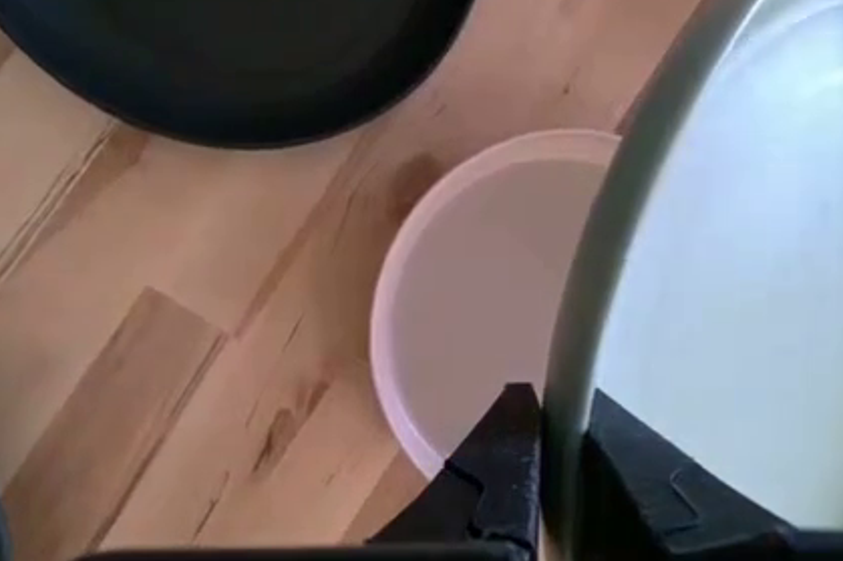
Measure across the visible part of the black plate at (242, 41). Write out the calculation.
Physical span ≈ 15.8 cm
Opposite edges: (17, 42), (451, 42)
Apparent span = 451 − 17 = 434 px
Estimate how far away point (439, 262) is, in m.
0.301
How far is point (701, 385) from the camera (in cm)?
13.0
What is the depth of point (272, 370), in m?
0.290
